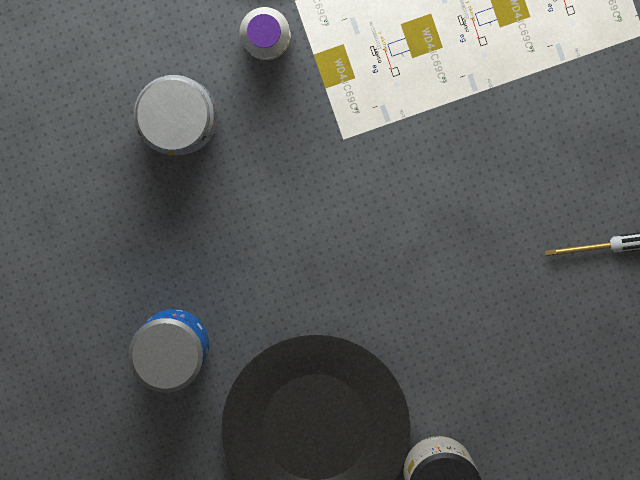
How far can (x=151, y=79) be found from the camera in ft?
6.88

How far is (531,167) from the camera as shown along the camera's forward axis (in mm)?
2102

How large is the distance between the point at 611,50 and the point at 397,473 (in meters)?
0.44

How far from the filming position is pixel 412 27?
2096 mm

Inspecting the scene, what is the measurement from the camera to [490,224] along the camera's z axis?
2.10 meters

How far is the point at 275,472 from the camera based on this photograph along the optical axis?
6.910 ft

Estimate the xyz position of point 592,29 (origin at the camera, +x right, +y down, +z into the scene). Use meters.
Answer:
(0.254, -0.196, 2.096)

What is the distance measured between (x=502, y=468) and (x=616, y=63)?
15.50 inches

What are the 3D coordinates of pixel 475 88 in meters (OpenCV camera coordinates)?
(0.145, -0.141, 2.098)

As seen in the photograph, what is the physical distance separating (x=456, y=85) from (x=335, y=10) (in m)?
0.13

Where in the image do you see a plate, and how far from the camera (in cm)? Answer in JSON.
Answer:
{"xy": [315, 414], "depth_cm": 210.7}

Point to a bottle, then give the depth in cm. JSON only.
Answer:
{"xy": [265, 33], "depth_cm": 200.5}

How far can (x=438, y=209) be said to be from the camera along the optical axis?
2.10 metres

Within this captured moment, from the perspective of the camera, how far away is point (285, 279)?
210.6cm

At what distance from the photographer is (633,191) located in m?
2.10

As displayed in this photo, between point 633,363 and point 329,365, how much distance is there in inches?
11.23
